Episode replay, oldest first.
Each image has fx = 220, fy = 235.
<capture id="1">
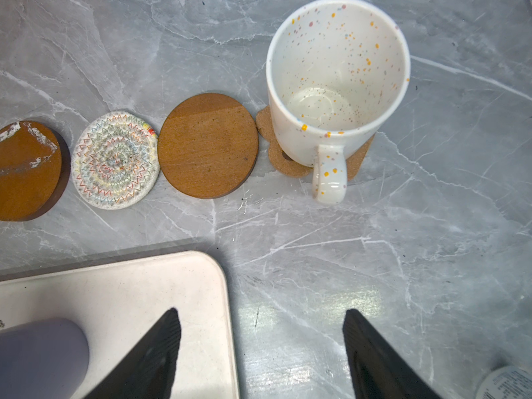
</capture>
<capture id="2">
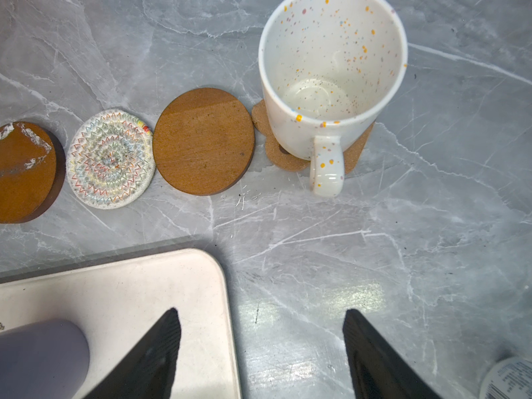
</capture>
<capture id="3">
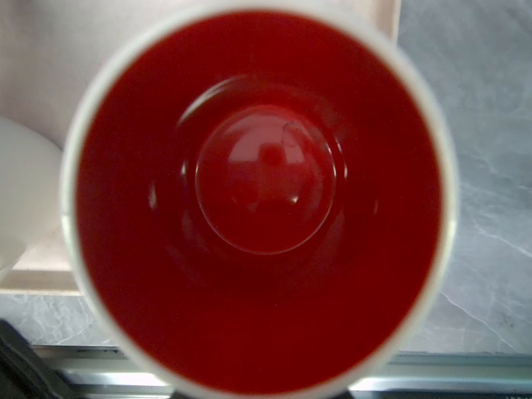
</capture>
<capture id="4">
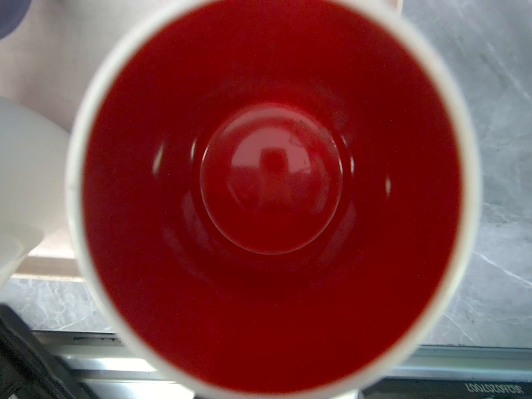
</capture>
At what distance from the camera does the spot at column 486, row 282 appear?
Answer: Around 0.162 meters.
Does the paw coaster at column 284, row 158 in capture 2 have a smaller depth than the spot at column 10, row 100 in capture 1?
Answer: Yes.
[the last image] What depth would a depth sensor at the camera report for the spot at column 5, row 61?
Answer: Around 0.124 meters.
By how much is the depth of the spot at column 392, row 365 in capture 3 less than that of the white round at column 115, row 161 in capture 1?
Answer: 0.094 meters.
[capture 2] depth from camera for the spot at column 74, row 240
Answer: Around 0.247 meters.
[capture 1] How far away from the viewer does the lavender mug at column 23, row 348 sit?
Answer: Around 0.179 meters.
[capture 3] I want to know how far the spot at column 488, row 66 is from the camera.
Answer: Around 0.116 meters.
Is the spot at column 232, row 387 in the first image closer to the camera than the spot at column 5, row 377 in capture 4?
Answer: No.
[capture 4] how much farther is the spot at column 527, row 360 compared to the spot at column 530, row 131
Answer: Around 0.031 meters.
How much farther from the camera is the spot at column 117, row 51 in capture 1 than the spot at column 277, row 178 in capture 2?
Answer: 0.040 meters.
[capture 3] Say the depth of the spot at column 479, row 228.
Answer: Around 0.133 meters.
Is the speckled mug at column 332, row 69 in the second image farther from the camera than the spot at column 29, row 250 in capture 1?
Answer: No.
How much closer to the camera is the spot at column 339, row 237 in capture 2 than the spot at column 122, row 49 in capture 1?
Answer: 0.052 meters.
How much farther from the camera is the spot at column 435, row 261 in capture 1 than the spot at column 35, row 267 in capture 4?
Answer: 0.076 meters.
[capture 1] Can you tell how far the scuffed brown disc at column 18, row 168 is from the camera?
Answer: Around 0.253 meters.
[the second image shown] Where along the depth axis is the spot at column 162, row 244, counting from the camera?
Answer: Around 0.237 meters.
